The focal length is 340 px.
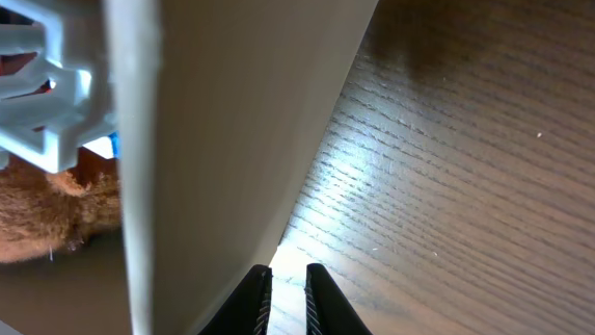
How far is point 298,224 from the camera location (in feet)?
0.561

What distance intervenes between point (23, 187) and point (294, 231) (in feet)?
0.379

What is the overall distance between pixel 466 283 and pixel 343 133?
0.293 feet

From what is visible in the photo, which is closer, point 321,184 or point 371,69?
point 371,69

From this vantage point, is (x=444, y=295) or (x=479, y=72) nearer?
(x=479, y=72)

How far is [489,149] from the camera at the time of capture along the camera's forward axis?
0.117 metres

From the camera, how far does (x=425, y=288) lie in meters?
0.164

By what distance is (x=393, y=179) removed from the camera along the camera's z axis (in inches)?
5.41

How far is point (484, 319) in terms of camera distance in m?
0.161

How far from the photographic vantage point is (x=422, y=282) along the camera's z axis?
0.162m

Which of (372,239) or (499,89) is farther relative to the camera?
(372,239)

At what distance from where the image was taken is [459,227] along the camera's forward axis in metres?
0.138

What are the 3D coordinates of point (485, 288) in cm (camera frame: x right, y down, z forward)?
(8.3, 5.3, 15.1)

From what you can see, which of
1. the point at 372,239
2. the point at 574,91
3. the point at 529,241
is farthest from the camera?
the point at 372,239

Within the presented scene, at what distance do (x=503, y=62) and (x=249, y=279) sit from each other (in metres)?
0.096

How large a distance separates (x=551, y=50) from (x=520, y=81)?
1.1cm

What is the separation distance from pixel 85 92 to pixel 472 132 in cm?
12.0

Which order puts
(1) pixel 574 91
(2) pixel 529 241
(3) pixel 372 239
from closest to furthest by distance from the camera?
(1) pixel 574 91 → (2) pixel 529 241 → (3) pixel 372 239

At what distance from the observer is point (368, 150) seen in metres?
0.134

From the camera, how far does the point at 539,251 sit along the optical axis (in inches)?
5.18

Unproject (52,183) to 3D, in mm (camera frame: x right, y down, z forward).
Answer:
(-89, 6, 119)

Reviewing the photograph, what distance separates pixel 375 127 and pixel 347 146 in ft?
0.046

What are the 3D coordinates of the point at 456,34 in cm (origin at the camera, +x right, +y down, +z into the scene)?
(4.8, -4.0, 10.2)
